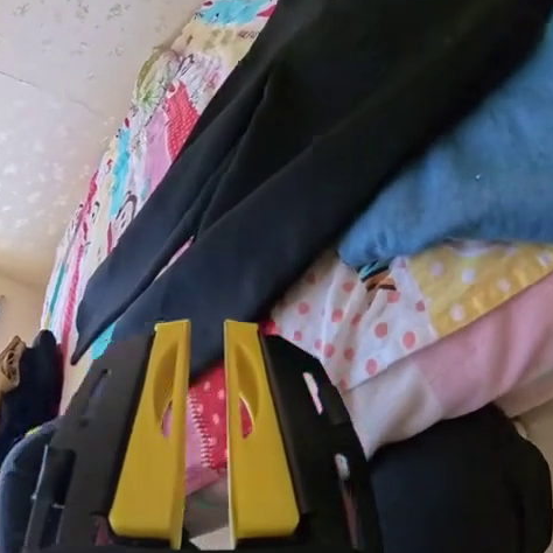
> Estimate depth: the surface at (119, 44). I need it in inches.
44.3 inches
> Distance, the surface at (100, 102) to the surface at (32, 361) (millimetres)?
1206 millimetres
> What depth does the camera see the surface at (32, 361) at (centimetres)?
67.6 centimetres
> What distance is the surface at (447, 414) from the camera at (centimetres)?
17.2 centimetres
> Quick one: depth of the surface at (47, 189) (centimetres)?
145.7 centimetres
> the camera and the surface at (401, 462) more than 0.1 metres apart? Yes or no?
yes
